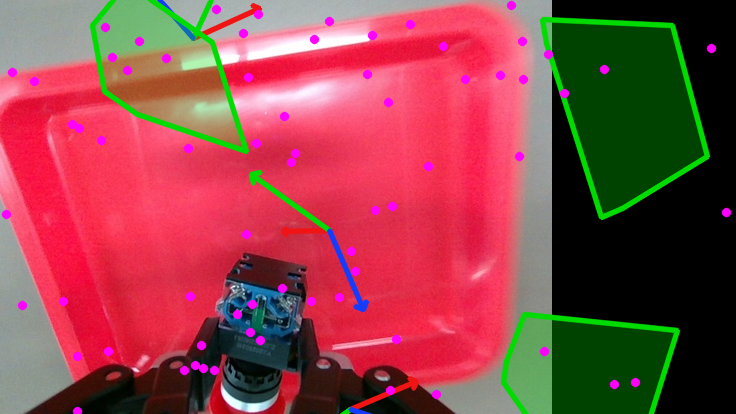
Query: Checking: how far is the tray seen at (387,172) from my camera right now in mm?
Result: About 243 millimetres.
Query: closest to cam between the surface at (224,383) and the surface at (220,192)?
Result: The surface at (224,383).
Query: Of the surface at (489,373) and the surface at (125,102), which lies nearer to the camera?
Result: The surface at (125,102).
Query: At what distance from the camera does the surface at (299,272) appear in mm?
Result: About 162 millimetres.
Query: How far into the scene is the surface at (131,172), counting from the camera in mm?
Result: About 243 millimetres.
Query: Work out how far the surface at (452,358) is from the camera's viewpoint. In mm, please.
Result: About 262 millimetres.
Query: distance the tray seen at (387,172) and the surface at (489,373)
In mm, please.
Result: About 212 millimetres.
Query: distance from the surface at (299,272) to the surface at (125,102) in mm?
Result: About 169 millimetres.
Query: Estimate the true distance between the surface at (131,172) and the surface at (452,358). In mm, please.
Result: About 285 millimetres.
